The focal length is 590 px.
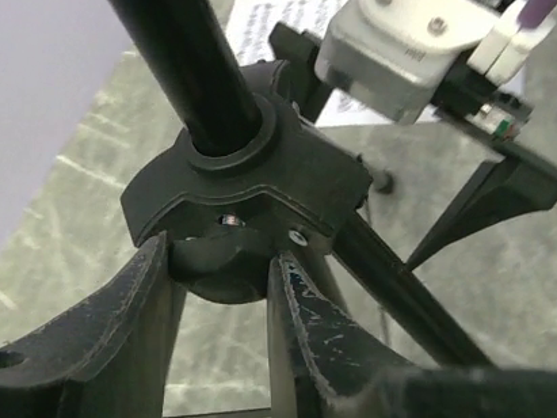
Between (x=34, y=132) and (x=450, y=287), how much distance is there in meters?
0.440

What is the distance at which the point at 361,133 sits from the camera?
1.696 feet

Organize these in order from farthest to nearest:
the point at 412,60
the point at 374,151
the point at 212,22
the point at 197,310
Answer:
the point at 374,151 → the point at 197,310 → the point at 412,60 → the point at 212,22

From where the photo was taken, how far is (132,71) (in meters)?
0.671

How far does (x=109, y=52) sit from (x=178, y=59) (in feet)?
2.018

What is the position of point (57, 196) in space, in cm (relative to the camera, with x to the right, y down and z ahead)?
(-22.6, -1.3, 58.7)

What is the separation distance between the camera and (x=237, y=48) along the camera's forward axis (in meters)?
0.636

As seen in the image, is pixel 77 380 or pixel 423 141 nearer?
pixel 77 380

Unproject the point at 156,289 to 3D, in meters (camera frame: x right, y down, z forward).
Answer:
(-0.023, 0.015, 0.109)

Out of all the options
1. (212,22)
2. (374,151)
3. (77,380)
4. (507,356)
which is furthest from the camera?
(374,151)

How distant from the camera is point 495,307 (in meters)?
0.398

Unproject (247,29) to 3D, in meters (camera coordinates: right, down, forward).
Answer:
(-0.035, -0.202, 0.651)

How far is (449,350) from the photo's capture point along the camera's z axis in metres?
0.178

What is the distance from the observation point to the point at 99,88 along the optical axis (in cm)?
67.1

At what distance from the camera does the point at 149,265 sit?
12.3 cm

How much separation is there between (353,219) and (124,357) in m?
0.086

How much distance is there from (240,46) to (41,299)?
0.332 metres

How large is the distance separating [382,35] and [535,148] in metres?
0.310

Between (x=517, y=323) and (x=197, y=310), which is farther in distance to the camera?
(x=197, y=310)

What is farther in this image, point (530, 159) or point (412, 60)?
point (530, 159)

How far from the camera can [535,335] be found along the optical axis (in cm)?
38.1

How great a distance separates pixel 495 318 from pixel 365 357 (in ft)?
1.125

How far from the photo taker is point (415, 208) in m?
0.459
